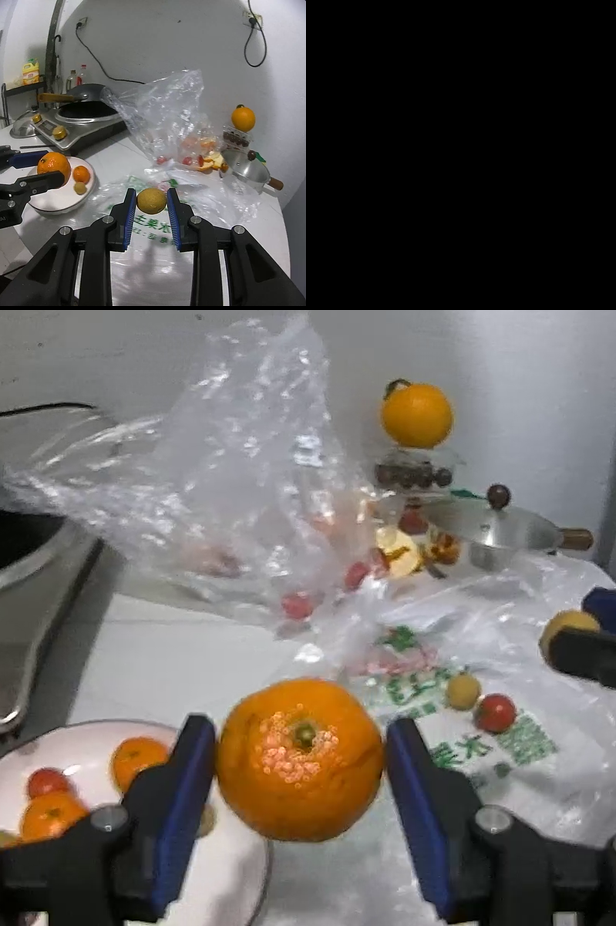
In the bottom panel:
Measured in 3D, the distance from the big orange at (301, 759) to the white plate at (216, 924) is 5 inches.
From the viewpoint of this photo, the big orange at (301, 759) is 4 inches away.
